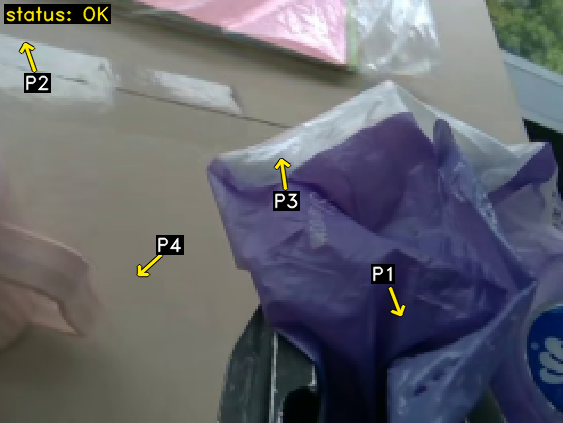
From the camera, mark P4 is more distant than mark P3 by twelve centimetres.
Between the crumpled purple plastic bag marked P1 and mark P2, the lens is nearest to the crumpled purple plastic bag marked P1.
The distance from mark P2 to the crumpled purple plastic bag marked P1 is thirty centimetres.
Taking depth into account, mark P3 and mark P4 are fifteen centimetres apart.
